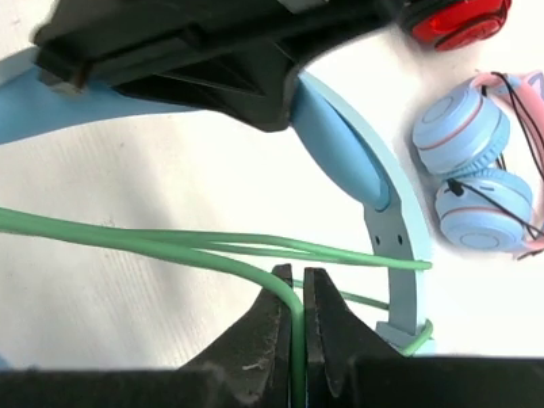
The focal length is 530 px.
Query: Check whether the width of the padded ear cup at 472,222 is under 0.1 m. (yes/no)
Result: Yes
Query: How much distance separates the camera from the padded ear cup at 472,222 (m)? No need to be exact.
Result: It's roughly 0.44 m from the lens.
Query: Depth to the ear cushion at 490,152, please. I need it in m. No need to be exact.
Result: Close to 0.43 m.
